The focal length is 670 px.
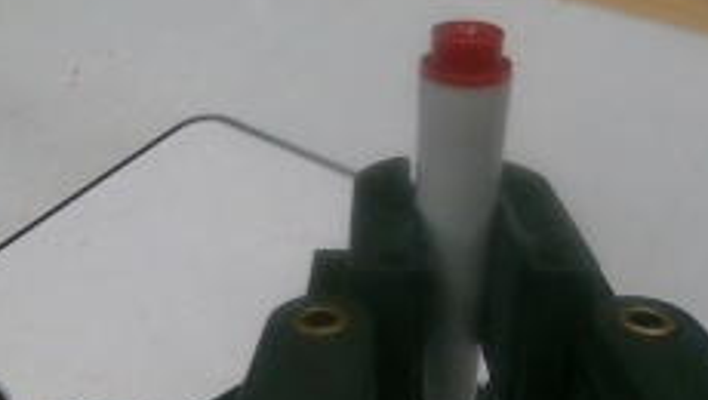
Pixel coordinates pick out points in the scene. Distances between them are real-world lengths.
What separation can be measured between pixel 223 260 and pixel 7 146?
0.153 metres

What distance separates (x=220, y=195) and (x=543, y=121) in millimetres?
162

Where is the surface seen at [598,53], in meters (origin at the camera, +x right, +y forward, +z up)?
(0.140, 0.375, 0.084)

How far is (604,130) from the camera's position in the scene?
1.060ft

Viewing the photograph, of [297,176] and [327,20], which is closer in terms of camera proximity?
[297,176]

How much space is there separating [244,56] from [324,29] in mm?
54

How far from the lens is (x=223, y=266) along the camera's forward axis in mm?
272

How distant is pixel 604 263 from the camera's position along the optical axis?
0.262 m

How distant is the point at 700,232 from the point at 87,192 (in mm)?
269

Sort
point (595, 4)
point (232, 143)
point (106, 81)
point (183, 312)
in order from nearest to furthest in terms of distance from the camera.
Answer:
point (183, 312) < point (232, 143) < point (106, 81) < point (595, 4)

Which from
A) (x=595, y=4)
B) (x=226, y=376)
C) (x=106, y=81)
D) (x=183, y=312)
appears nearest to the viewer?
(x=226, y=376)

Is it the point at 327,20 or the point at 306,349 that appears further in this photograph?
the point at 327,20

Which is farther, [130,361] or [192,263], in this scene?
[192,263]

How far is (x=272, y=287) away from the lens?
26.1 cm

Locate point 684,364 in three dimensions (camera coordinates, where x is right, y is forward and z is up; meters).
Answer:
(0.031, 0.061, -0.016)

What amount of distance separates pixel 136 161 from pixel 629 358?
0.967 ft

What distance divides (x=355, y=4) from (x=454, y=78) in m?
0.375

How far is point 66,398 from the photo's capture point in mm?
232

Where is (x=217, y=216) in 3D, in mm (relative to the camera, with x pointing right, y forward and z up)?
(-59, 293, -7)

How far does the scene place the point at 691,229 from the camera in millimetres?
272

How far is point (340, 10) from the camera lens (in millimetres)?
433

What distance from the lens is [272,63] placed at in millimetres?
390

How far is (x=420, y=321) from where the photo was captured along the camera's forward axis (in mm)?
77
